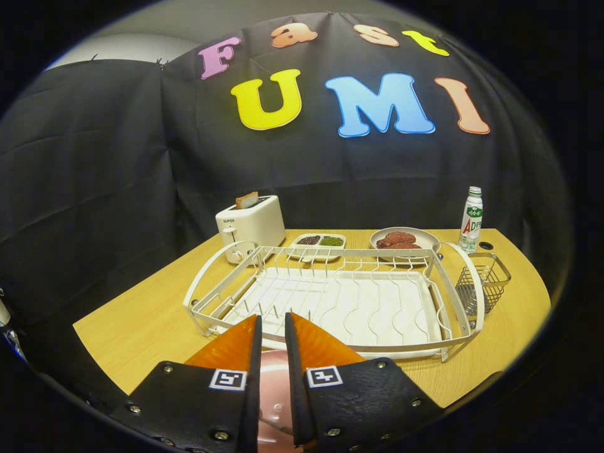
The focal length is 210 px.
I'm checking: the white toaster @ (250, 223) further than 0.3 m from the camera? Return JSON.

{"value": true}

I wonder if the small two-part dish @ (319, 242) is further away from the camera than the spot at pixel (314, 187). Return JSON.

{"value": false}

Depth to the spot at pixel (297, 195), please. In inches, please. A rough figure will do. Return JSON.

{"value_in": 30}

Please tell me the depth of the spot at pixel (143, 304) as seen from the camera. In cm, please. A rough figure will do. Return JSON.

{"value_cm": 35}

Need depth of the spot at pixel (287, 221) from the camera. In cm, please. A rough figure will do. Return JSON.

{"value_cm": 82}

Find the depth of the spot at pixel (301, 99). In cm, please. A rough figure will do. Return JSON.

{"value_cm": 64}

